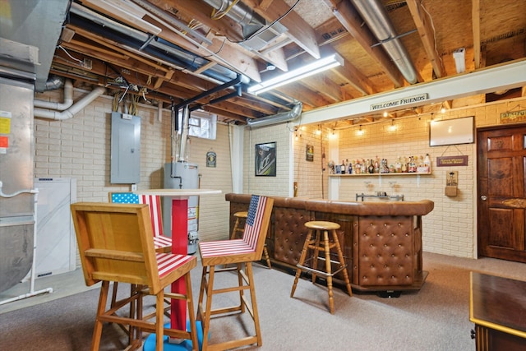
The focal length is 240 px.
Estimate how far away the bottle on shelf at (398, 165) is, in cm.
493.0
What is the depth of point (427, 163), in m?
4.613
